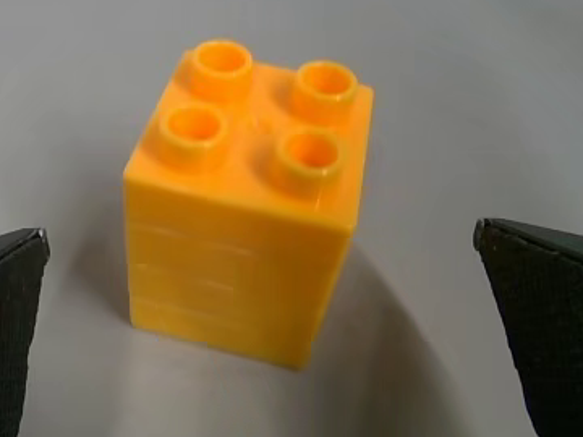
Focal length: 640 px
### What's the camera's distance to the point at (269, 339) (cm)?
10.5 cm

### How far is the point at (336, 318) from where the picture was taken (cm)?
11.6 cm

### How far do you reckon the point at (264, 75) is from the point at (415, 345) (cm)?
5.3 cm

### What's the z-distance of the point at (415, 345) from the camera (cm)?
11.4 cm

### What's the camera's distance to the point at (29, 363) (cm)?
9.9 cm

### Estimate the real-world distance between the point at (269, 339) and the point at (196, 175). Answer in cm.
3.3 cm

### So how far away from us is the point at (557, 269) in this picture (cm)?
8.3 cm

